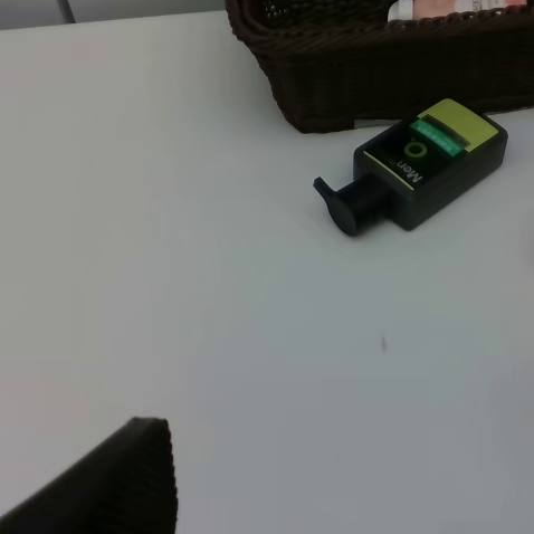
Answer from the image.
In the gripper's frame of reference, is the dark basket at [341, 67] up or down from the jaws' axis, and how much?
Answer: up by 1.9cm
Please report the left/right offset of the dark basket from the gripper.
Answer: left by 1.6cm
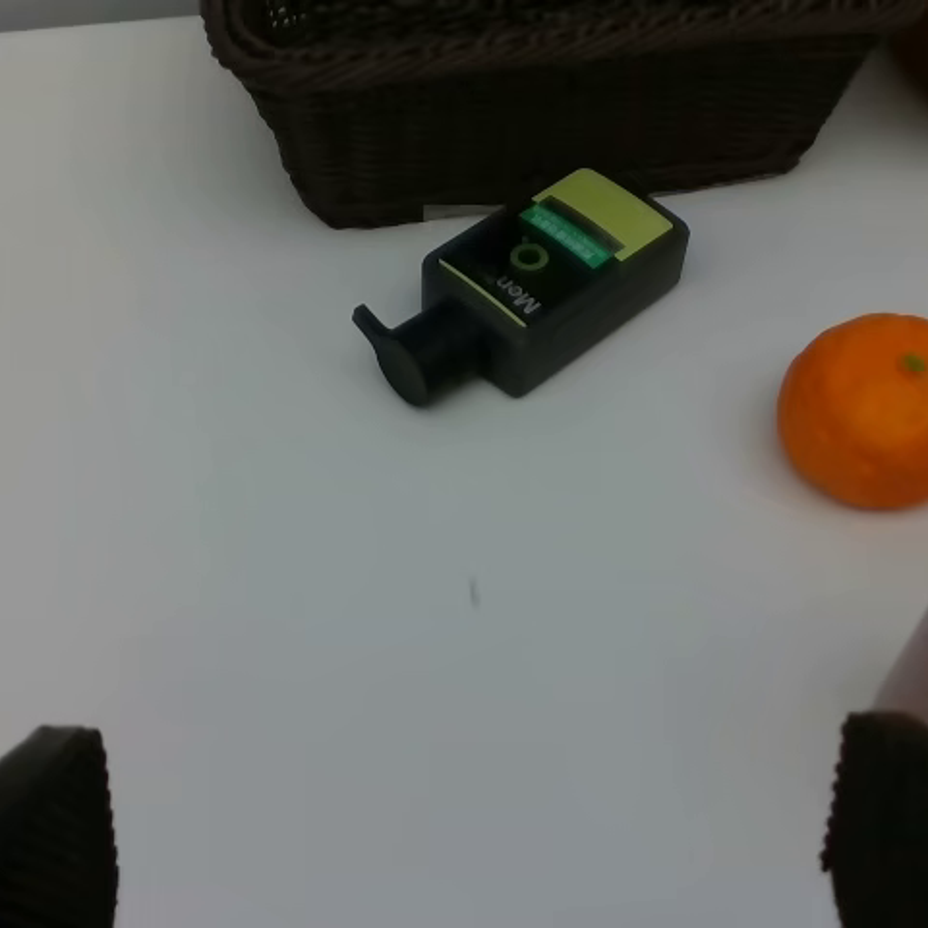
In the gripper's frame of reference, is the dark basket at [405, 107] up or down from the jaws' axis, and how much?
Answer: up by 2.4cm
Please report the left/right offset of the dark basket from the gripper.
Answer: left by 1.5cm
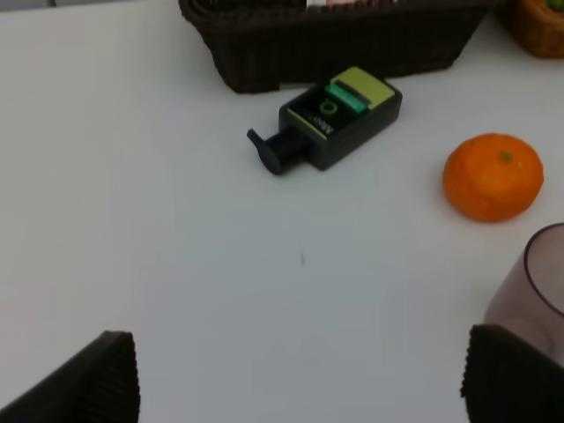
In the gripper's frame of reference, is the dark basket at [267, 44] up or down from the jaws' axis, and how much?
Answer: up by 2.8cm
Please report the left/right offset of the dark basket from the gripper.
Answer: left by 1.8cm
